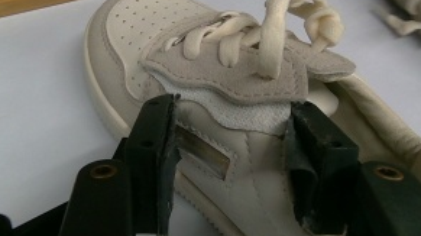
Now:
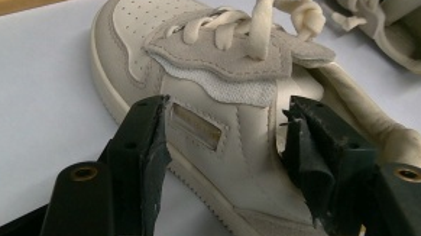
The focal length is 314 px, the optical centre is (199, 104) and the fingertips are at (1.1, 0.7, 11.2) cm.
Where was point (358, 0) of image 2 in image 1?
[417, 3]
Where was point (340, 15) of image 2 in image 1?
[396, 18]
